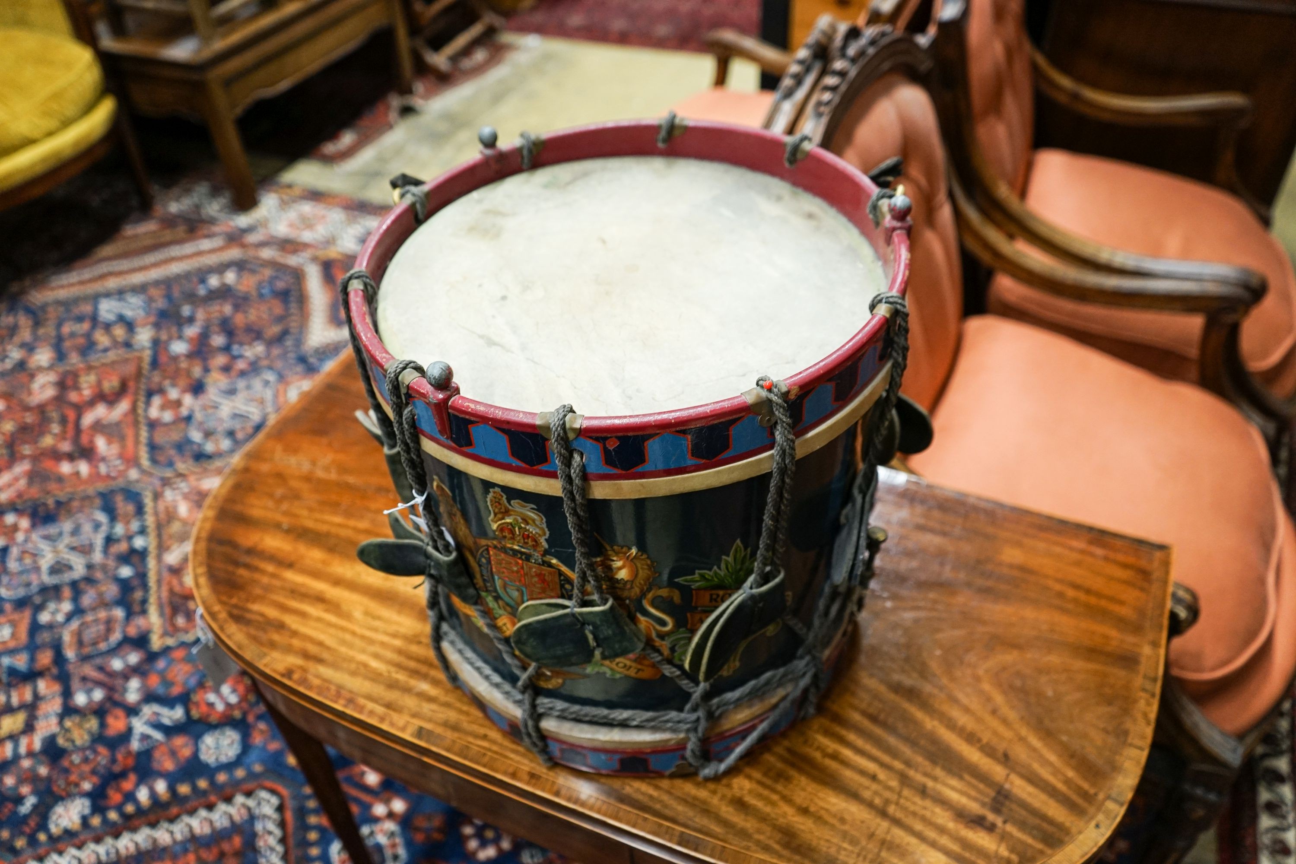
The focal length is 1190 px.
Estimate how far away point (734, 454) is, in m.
0.753
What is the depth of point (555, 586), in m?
0.826
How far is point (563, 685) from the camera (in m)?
0.902
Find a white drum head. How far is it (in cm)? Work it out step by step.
Position in the image: (626, 285)
Opposite edges: (377, 301), (883, 274)
Size in the image = sqrt((883 - 377)**2 + (301 - 274)**2) = 507 px
Real size ~ 38.0 cm
Depth = focal length * real size / size in the image = 1190 * 38.0 / 507 = 89.2 cm
